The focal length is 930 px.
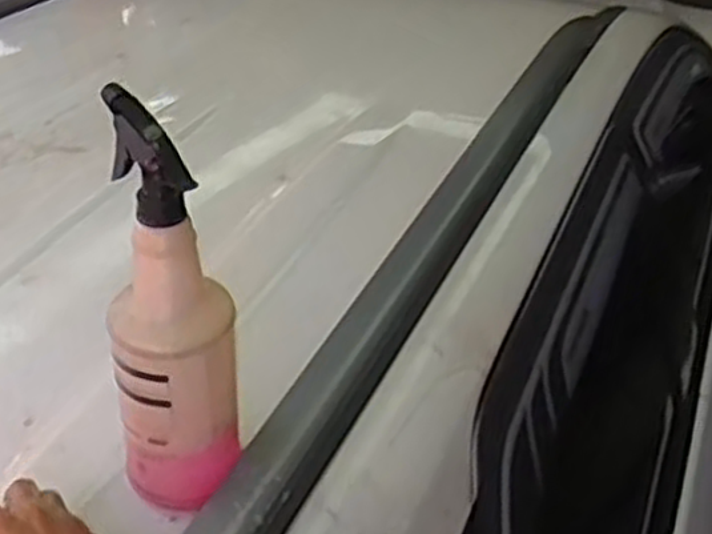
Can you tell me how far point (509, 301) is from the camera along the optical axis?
0.901 meters

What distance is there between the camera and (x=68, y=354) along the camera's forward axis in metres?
0.796

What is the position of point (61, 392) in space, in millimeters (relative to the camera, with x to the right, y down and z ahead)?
(-245, 104, 767)

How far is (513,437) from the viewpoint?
83.5 cm

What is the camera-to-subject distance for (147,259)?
1.861 ft

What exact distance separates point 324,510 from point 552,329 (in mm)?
362

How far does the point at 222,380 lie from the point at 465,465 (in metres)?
0.249

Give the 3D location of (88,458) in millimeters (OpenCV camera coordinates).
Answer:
(-206, 148, 711)

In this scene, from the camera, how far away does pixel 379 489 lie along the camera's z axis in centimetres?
71.3

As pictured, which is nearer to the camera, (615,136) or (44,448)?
(44,448)

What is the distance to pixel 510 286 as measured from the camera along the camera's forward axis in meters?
0.917

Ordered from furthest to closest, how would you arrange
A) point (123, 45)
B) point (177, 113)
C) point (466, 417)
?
point (123, 45)
point (177, 113)
point (466, 417)

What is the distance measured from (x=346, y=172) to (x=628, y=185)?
1.402 ft

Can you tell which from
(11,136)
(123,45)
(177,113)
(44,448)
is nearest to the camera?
(44,448)

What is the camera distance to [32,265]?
0.910m

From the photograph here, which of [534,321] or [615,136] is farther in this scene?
[615,136]

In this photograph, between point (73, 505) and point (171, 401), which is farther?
point (73, 505)

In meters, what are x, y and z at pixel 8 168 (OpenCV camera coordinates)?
(-0.434, -0.123, 1.141)

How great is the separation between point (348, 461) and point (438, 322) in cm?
18.5

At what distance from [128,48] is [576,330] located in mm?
980

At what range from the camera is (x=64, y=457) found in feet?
2.349

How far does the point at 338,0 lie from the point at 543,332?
3.481 feet

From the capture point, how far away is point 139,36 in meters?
1.634
